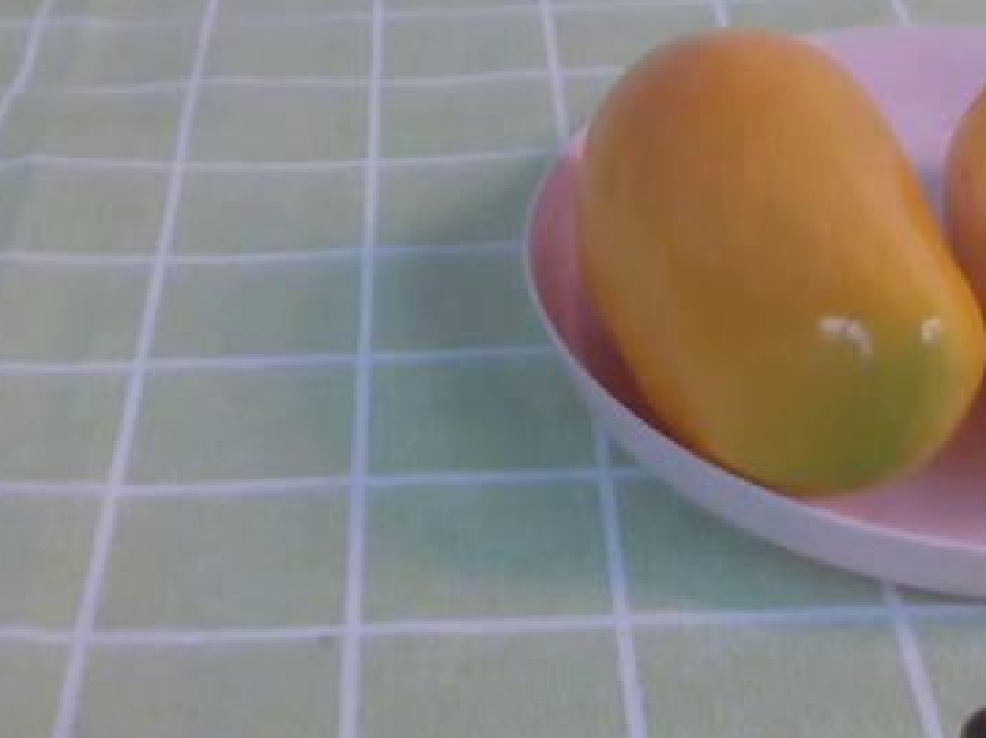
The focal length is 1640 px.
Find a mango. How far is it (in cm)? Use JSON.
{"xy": [772, 279], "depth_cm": 27.5}
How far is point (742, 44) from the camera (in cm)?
31.4
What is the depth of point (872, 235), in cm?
27.5
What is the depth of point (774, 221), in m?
0.280
